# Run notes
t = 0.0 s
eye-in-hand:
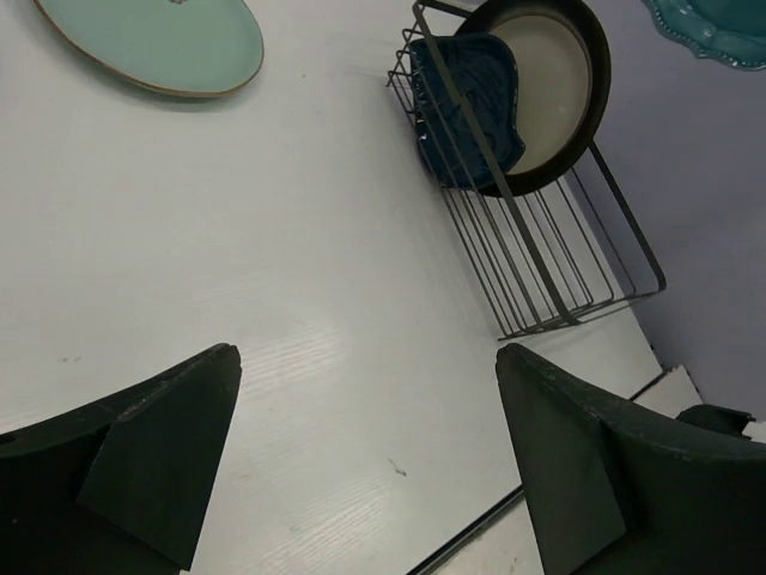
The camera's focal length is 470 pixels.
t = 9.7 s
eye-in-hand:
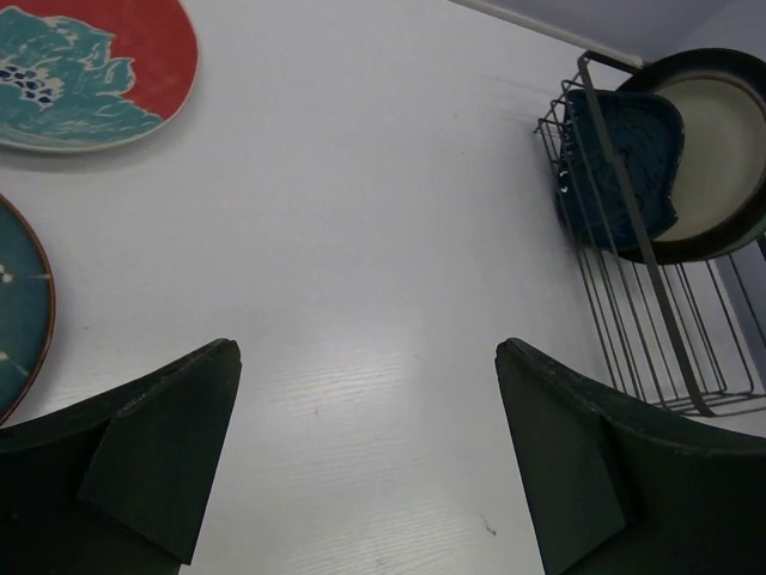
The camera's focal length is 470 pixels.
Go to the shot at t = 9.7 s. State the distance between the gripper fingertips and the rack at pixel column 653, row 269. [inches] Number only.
15.4
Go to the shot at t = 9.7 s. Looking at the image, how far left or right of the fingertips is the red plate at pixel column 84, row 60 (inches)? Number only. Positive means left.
8.8
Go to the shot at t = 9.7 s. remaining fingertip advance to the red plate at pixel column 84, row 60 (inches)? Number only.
11.1
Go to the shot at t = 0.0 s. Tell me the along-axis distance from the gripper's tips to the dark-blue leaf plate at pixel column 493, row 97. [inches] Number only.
15.5
